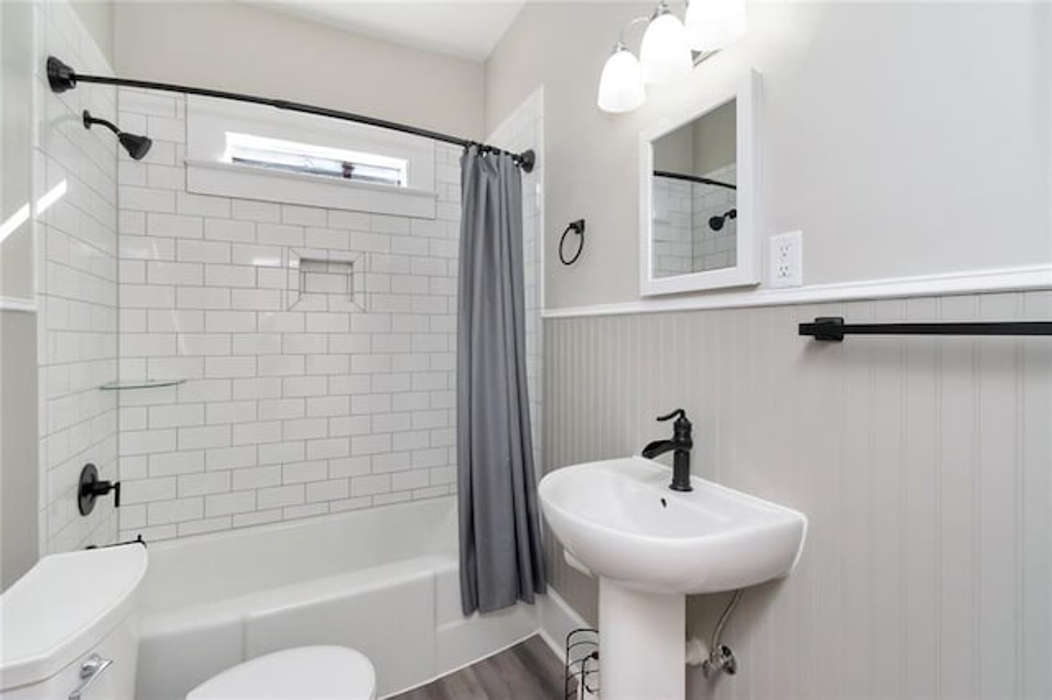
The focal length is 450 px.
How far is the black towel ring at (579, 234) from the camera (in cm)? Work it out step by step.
Opposite edges: (578, 219), (566, 266)
Real size ≈ 19.4 cm
Size in pixels = √((578 − 566)² + (266 − 219)²) = 49 px
Distance from the camera = focal length × real size / size in pixels = 450 × 19.4 / 49 = 178.2 cm
